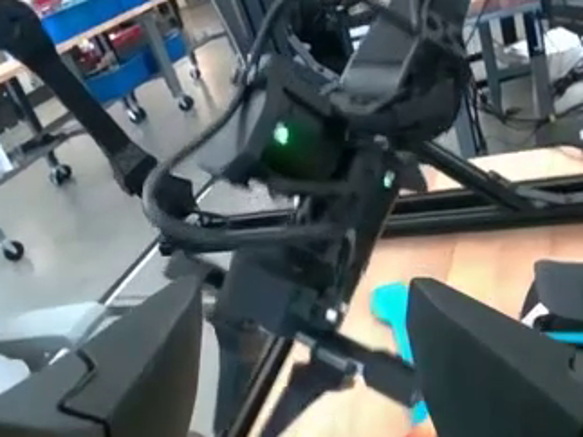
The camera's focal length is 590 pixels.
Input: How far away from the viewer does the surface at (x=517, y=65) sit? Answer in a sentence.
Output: It's roughly 2.91 m from the lens.
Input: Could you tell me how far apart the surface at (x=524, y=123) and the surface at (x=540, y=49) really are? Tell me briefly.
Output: Looks like 0.71 m.
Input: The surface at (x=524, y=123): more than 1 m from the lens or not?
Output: yes
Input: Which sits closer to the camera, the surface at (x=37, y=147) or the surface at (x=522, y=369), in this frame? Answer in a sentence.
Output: The surface at (x=522, y=369) sits closer.
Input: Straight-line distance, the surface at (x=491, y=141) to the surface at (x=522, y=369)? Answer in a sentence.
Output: It comes to 2.34 m.
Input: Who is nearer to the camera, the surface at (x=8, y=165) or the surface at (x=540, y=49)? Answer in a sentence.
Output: It looks like the surface at (x=540, y=49) is nearer.
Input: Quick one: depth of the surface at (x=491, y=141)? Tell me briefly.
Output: Around 2.28 m.
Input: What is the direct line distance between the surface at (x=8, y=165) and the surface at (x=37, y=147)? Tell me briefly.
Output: Roughly 0.32 m.
